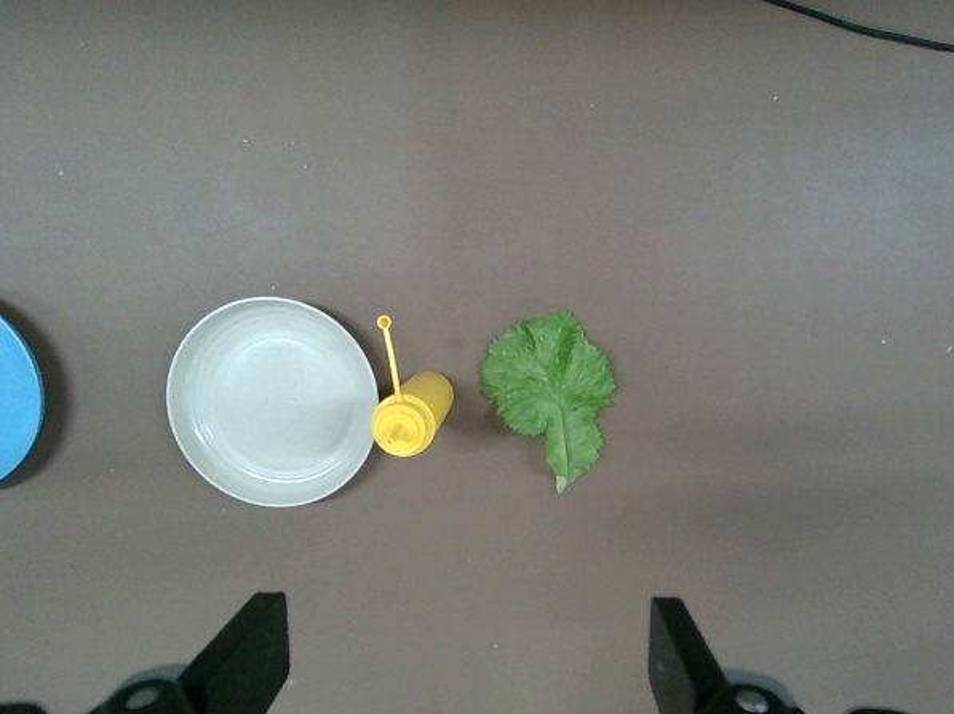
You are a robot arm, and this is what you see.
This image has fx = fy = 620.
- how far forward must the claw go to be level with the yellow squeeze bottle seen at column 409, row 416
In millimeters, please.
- 282 millimeters
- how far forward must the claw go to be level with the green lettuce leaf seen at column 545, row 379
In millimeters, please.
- 413 millimeters
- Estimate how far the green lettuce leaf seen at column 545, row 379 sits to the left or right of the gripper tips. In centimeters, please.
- right by 4.3 centimeters
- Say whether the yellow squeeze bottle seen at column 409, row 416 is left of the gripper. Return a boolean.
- true
